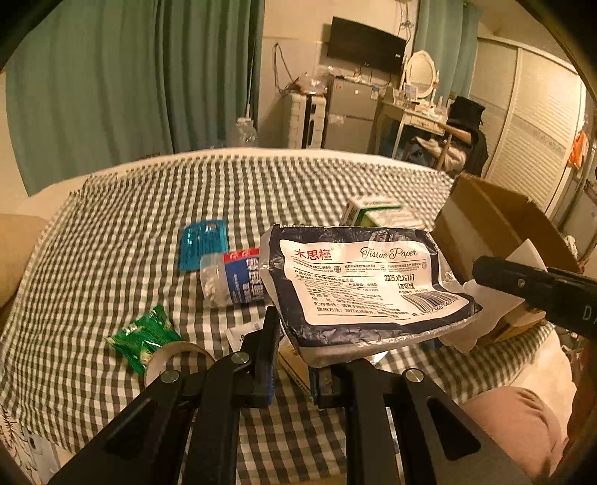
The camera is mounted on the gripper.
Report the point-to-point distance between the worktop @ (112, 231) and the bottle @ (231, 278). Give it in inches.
About 11.3 inches
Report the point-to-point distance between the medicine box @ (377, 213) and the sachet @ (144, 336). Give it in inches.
About 11.7 inches
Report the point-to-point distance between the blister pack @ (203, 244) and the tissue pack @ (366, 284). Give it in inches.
About 10.1 inches
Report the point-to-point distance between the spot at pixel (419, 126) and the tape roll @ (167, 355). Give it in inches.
About 84.6 inches
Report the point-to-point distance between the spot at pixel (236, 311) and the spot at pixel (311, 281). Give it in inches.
About 7.0 inches
